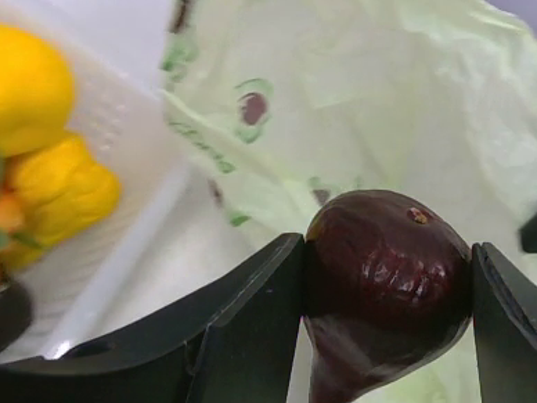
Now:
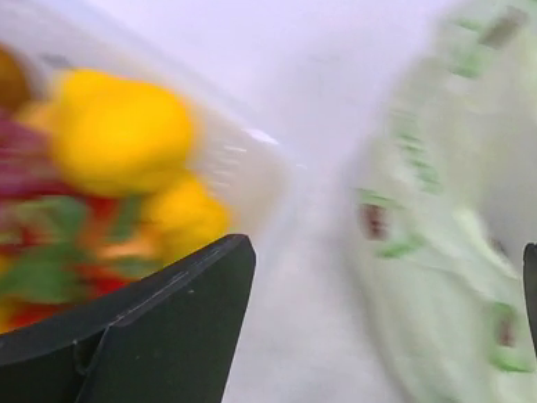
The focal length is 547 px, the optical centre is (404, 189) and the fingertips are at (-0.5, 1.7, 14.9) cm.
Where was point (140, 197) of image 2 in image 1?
[7, 160]
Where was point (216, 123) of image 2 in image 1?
[95, 76]
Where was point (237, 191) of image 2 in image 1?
[120, 155]
